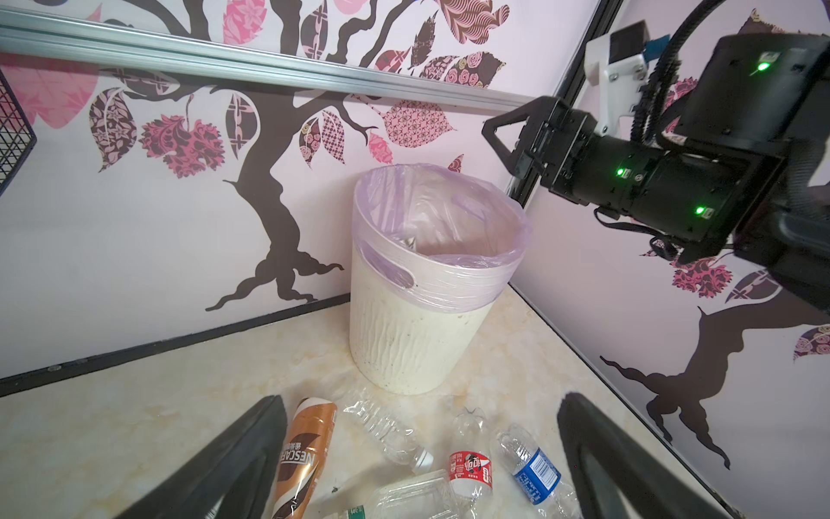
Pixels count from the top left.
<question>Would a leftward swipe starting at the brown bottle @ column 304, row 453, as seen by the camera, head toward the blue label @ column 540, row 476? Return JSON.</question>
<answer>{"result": "no"}</answer>
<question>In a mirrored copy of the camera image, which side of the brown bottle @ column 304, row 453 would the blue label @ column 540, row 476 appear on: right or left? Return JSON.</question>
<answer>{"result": "left"}</answer>
